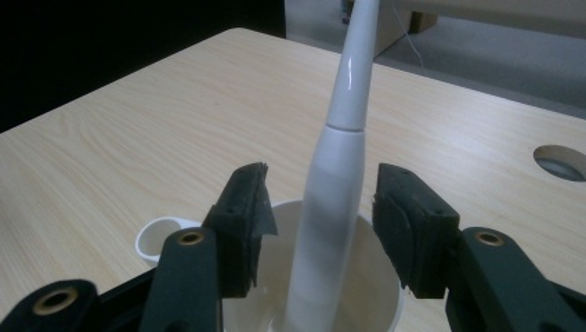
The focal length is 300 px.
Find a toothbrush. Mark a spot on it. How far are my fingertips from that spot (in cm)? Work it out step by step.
Where the fingertips would meet: pixel (316, 183), depth ≈ 11.2 cm
Toothbrush: pixel (332, 194), depth ≈ 11.5 cm
Forward = object depth - fingertip depth = 11.5 - 11.2 = 0.3 cm
Right of the fingertips ≈ 0.6 cm
Down from the fingertips ≈ 0.4 cm
Total distance = √(forward² + right² + down²) = √(0.3² + 0.6² + 0.4²) = 0.8 cm
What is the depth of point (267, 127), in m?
0.344
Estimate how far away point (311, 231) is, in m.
0.124
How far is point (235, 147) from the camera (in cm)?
32.5
